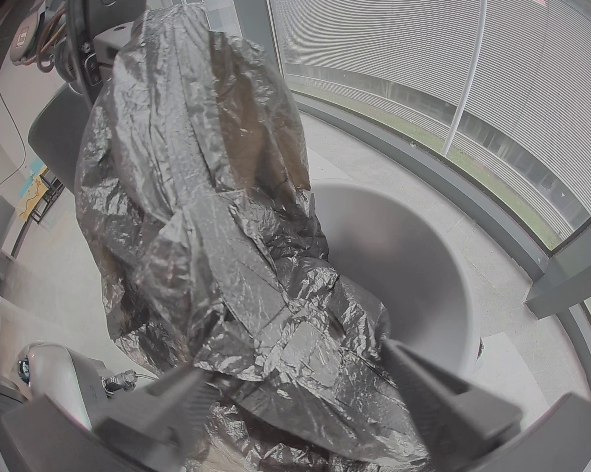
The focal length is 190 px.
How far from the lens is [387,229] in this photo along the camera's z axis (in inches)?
6.74

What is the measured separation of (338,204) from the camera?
182 millimetres

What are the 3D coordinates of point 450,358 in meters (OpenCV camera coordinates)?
(0.109, 0.085, 0.092)

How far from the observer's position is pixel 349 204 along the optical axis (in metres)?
0.178

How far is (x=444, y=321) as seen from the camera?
116mm

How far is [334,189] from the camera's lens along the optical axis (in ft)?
0.572

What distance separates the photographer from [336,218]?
193mm

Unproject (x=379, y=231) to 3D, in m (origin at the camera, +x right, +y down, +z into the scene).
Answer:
(0.083, -0.005, 0.178)

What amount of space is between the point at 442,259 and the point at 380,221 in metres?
0.067

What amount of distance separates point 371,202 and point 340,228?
0.045m

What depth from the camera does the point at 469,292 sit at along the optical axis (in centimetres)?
10.1

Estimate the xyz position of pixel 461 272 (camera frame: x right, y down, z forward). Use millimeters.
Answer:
(124, 26, 111)

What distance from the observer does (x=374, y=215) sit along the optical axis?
173 millimetres

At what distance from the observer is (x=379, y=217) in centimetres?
17.0
